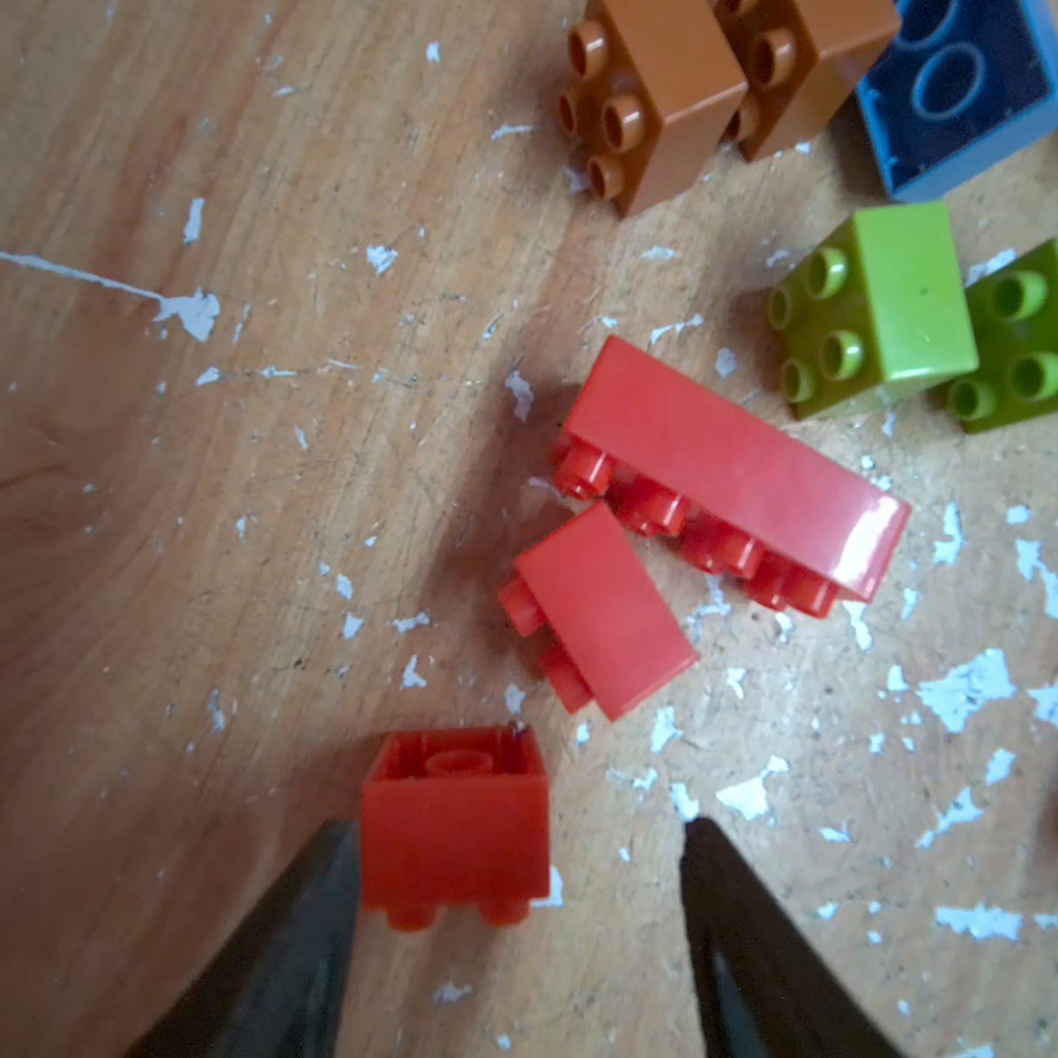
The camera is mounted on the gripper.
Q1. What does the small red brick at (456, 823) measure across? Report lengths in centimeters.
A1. 3.1 centimeters.

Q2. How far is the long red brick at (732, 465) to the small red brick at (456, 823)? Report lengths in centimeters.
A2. 7.7 centimeters.

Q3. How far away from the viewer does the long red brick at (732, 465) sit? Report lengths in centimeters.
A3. 11.0 centimeters.

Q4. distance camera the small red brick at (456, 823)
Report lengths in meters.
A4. 0.099 meters.

